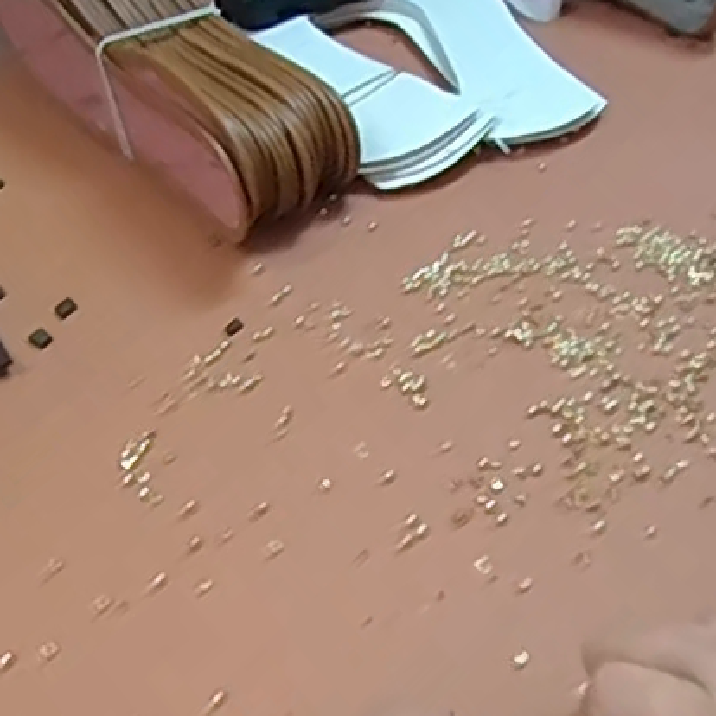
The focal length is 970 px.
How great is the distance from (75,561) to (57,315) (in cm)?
12.9

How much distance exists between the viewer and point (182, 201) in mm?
470

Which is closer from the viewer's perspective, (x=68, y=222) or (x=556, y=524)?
(x=556, y=524)

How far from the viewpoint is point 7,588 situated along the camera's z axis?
315 millimetres

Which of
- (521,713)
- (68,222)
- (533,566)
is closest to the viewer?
(521,713)

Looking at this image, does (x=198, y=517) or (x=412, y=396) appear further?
(x=412, y=396)

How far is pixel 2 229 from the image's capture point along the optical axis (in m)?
0.45

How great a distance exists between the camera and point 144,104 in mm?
449

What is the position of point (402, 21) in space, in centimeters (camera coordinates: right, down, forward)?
(2.7, -20.8, 59.4)

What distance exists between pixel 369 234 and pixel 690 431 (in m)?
0.17

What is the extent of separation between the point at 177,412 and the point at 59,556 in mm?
74

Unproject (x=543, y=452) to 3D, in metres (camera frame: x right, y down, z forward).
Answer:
(0.069, 0.035, 0.365)

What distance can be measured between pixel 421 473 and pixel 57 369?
15.4cm

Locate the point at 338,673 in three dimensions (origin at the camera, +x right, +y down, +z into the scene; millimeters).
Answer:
(-6, 96, 297)

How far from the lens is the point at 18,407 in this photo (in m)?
0.37

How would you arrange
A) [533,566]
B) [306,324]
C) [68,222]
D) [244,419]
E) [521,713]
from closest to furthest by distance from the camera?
[521,713]
[533,566]
[244,419]
[306,324]
[68,222]

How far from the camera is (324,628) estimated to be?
0.31m

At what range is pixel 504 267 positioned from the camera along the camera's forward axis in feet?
1.45

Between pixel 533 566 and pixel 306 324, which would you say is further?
pixel 306 324

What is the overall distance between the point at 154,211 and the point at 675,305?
24.5 centimetres

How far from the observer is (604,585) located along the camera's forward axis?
326 millimetres

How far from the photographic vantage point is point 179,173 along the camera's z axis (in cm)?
45.1

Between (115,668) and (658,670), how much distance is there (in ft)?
0.52
